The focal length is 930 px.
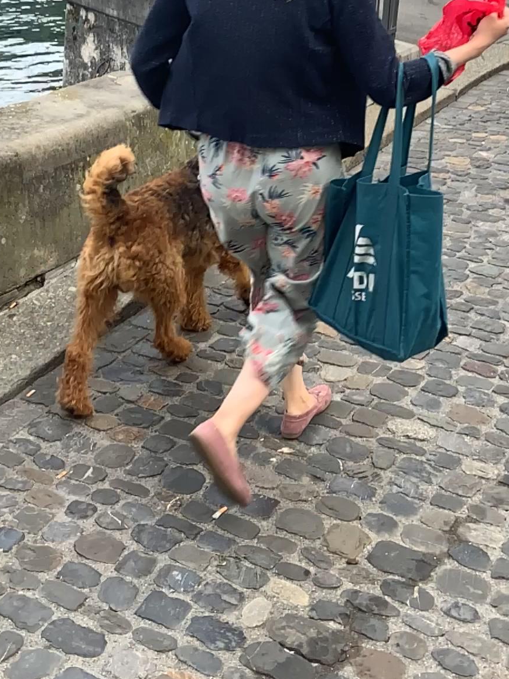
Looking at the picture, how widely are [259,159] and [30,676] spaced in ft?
3.71

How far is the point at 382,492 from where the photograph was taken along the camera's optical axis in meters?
2.36

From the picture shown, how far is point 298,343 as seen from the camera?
2.73 meters

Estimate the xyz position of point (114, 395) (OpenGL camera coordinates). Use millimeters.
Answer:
(-408, -162, -2780)

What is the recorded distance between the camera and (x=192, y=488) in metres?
2.42

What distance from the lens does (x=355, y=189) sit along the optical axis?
78.0 inches

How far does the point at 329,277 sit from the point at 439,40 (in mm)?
577

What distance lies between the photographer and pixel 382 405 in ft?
8.81

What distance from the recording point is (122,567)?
215cm

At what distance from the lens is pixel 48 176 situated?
323 cm

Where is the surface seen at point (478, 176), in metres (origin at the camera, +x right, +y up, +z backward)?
(1.09, 0.79, -4.44)

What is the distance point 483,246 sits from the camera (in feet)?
12.1

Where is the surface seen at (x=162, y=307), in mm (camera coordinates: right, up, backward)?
(-270, 93, -2773)

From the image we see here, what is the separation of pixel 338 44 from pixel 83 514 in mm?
1259

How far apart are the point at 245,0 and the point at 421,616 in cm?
133

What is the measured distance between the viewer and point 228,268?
2.34 m

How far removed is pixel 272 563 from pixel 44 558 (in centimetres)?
51
